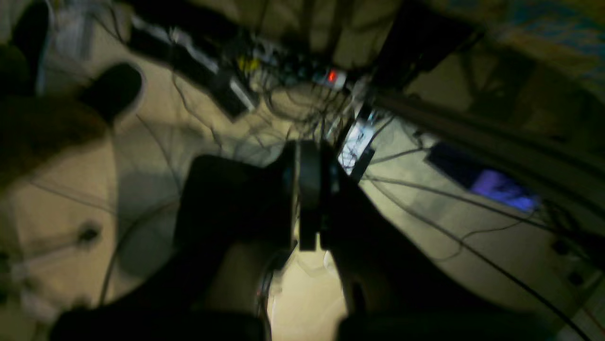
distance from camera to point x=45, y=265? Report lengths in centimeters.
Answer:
Approximately 63.4 cm.
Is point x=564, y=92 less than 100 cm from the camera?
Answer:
yes
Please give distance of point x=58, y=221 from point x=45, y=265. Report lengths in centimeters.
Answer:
Estimated: 15.0 cm.
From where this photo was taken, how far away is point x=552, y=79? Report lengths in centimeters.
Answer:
The camera is 65.8 cm from point x=552, y=79.
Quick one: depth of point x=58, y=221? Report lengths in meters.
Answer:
It's about 0.591 m away.
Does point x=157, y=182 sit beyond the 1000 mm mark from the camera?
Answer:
no
